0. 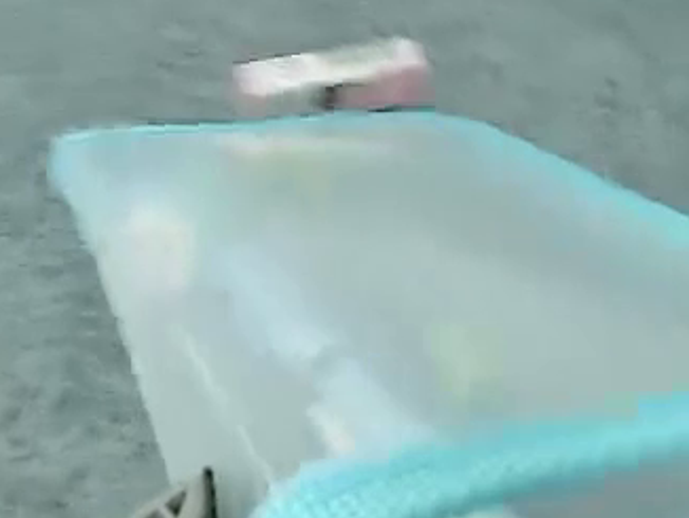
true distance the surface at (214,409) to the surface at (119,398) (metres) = 0.071
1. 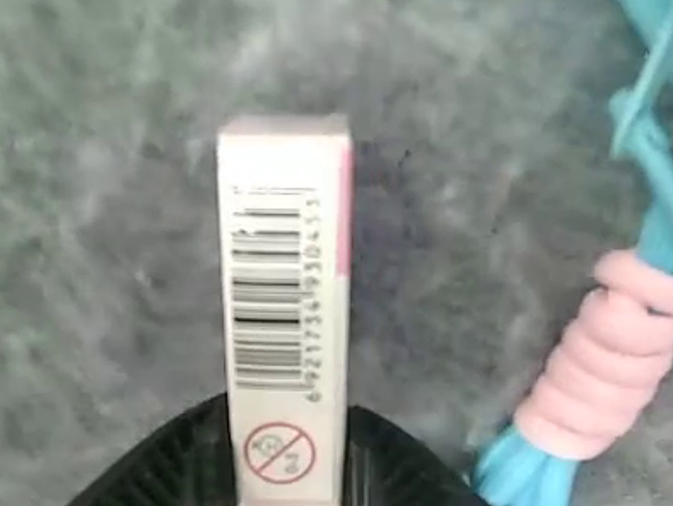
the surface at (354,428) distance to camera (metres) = 0.127
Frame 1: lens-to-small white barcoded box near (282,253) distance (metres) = 0.106
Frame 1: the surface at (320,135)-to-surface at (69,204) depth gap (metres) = 0.030
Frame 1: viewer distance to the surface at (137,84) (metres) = 0.124
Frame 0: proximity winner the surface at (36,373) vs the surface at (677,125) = surface at (36,373)
